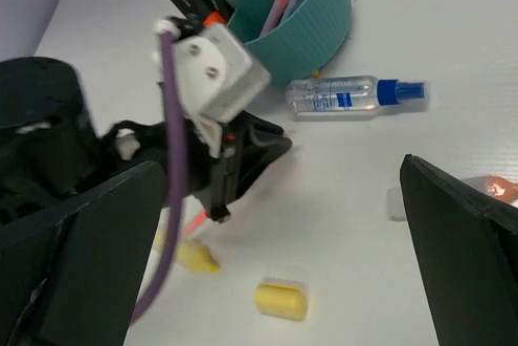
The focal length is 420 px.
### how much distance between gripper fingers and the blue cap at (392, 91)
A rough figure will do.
About 22 cm

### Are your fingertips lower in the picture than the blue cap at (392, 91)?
Yes

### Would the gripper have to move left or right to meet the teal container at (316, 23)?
Right

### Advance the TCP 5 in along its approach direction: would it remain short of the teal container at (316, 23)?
Yes

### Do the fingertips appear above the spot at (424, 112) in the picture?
No

